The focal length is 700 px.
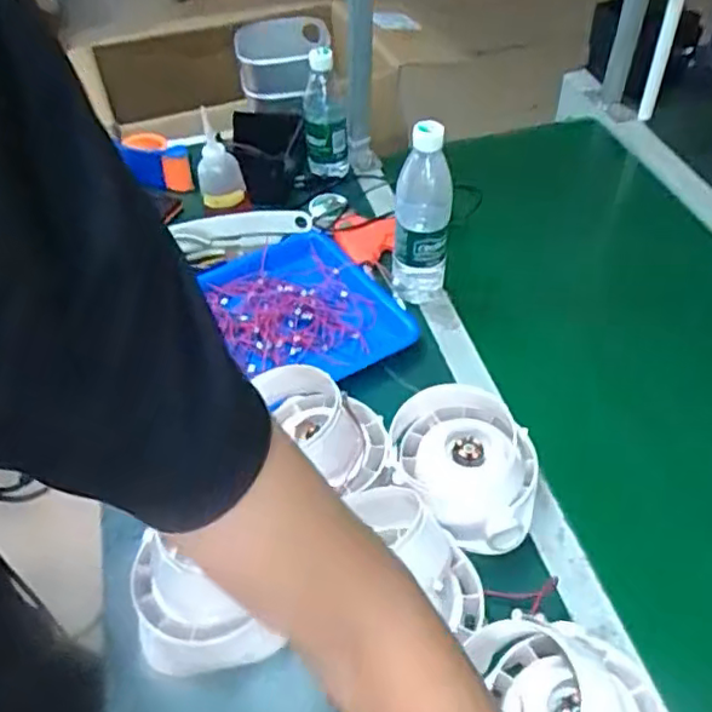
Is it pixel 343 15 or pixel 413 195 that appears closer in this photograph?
pixel 413 195

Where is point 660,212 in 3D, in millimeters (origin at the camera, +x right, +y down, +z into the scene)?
(442, -208, 1010)

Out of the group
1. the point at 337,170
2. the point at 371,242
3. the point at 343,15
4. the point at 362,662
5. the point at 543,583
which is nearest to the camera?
the point at 362,662

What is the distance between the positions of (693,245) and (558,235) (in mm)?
216

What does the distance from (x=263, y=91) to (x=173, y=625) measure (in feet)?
2.635

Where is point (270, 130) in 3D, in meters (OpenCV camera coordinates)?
(-0.128, -0.339, 1.045)

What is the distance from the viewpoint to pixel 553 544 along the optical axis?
660 millimetres

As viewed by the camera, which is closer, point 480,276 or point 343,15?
point 480,276

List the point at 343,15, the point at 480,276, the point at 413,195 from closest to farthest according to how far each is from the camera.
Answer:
1. the point at 413,195
2. the point at 480,276
3. the point at 343,15

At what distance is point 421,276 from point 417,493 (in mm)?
342

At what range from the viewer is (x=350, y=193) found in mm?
1032

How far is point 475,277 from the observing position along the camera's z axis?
3.874 feet

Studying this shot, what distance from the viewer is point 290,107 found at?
1039mm

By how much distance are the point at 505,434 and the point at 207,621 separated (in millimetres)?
323

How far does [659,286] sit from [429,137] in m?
0.452

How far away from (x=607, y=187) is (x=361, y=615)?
936mm

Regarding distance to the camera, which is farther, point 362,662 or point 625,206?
point 625,206

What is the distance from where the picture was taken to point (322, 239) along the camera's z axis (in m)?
0.933

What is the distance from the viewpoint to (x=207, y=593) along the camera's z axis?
1.866 ft

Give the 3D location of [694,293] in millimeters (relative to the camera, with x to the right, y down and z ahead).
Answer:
(461, -85, 948)

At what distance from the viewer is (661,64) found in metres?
1.140

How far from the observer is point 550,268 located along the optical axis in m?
1.123

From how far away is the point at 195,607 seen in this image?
56.9 centimetres
